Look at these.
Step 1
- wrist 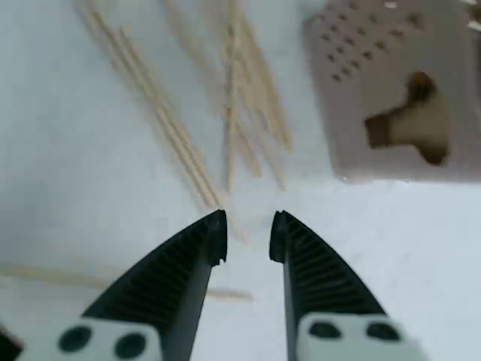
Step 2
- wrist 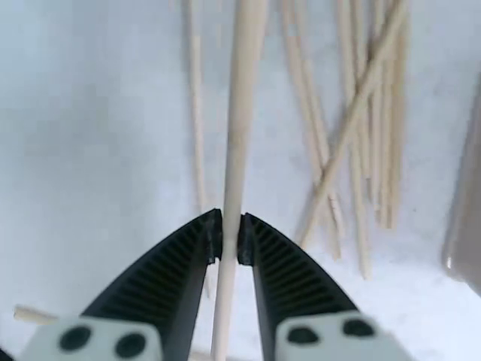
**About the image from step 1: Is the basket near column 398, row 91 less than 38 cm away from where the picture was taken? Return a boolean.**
True

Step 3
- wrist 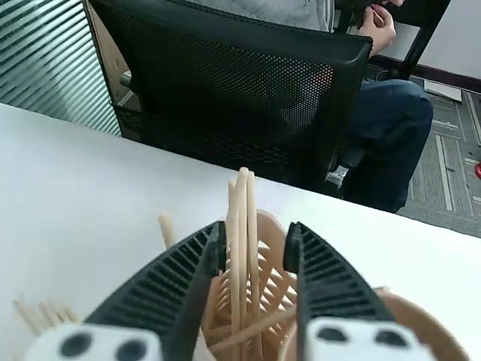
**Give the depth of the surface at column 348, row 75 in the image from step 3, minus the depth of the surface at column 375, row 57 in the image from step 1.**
19.3 cm.

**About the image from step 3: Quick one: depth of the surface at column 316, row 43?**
Roughly 36.8 cm.

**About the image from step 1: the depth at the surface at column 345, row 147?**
Roughly 26.7 cm.

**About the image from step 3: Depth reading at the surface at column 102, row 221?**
Roughly 35.5 cm.

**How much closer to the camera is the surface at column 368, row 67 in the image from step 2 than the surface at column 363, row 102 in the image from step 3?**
44.4 cm.

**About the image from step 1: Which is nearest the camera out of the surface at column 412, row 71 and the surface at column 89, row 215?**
The surface at column 412, row 71.

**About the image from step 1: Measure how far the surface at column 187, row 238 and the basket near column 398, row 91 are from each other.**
Roughly 14.2 cm.

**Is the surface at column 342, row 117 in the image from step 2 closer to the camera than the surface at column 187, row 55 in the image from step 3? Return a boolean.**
True

